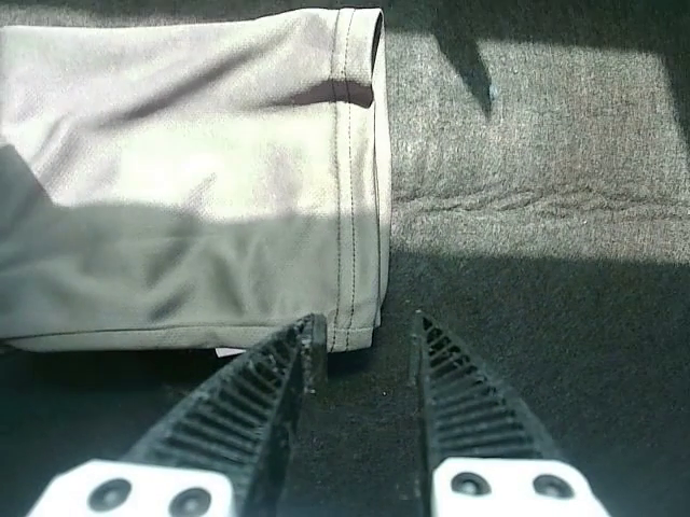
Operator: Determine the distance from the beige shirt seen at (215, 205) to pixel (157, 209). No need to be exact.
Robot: Roughly 0.03 m.
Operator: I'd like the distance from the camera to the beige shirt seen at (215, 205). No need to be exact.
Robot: Roughly 0.24 m.
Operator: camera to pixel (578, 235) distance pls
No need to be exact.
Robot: Roughly 0.26 m.
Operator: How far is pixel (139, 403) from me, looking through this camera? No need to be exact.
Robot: Roughly 0.23 m.
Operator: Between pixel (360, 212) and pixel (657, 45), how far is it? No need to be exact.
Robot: Roughly 0.20 m.
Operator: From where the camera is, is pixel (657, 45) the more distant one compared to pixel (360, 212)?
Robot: Yes.
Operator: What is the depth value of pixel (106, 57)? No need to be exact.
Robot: Roughly 0.25 m.
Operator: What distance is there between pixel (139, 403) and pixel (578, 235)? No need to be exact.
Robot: Roughly 0.24 m.
